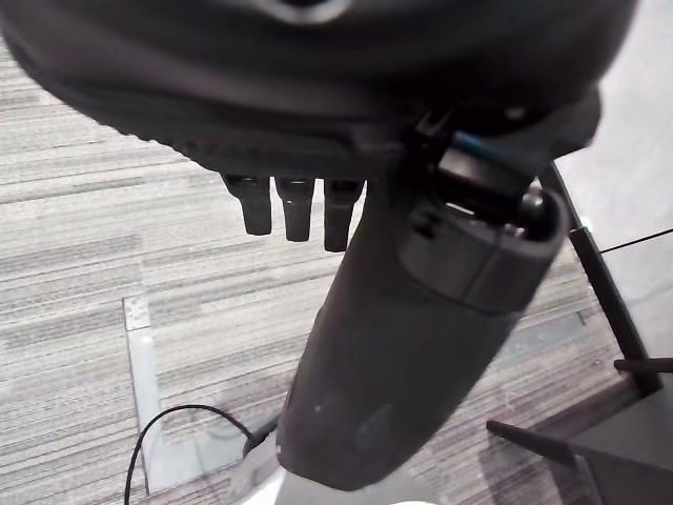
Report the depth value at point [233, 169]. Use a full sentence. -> Point [233, 169] is at a depth of 73 millimeters.
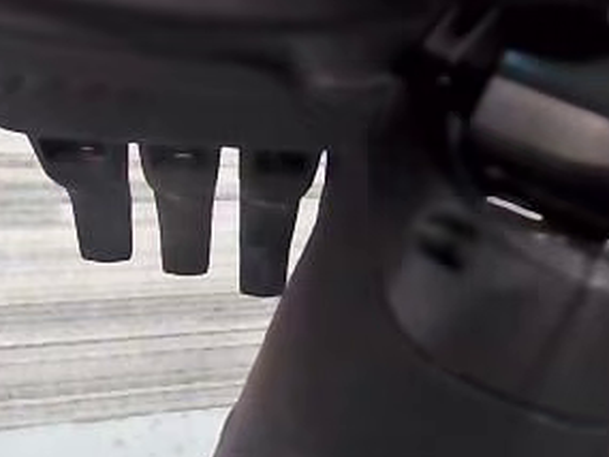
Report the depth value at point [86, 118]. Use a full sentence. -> Point [86, 118] is at a depth of 71 millimeters.
